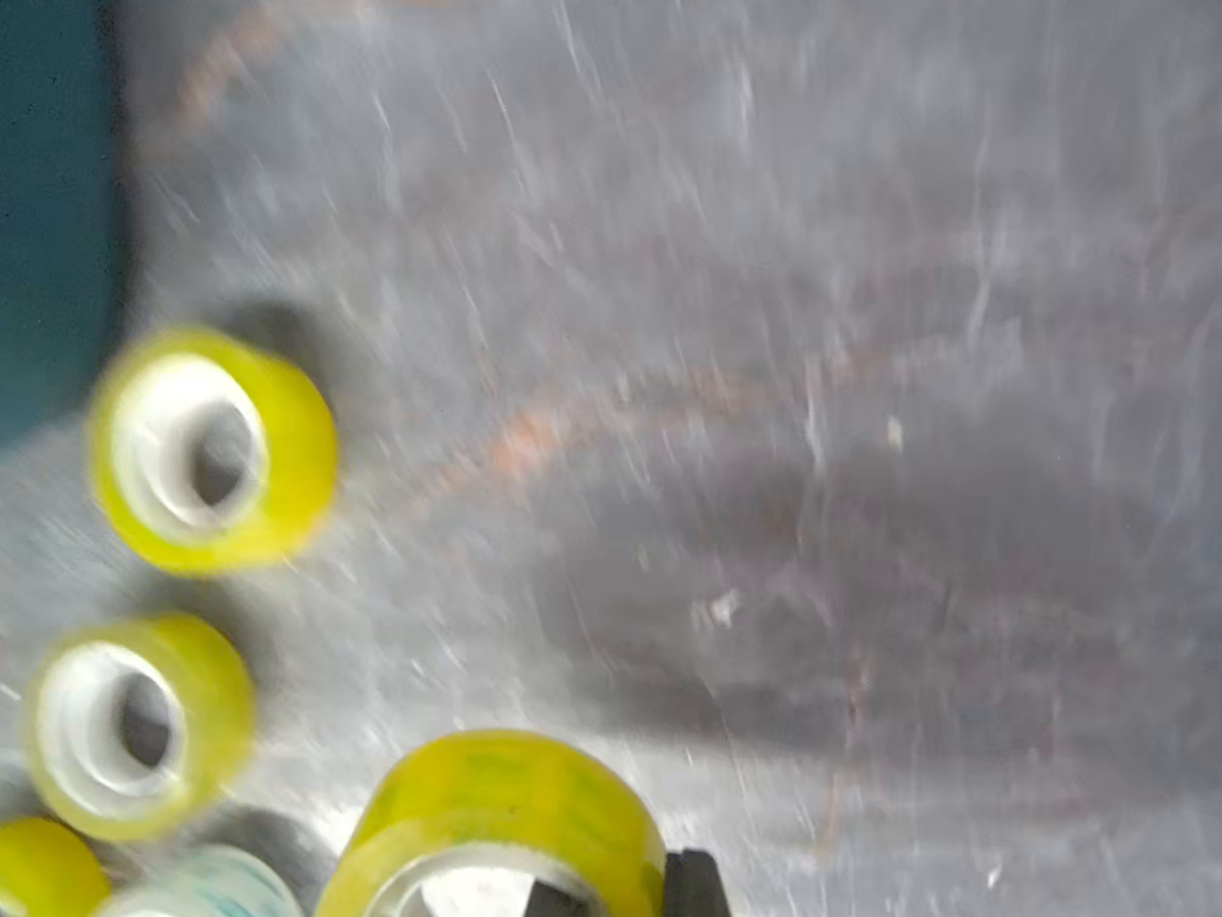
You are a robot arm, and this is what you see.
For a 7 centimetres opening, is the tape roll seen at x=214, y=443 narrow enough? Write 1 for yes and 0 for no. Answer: 1
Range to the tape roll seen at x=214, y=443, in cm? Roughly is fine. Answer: 17 centimetres
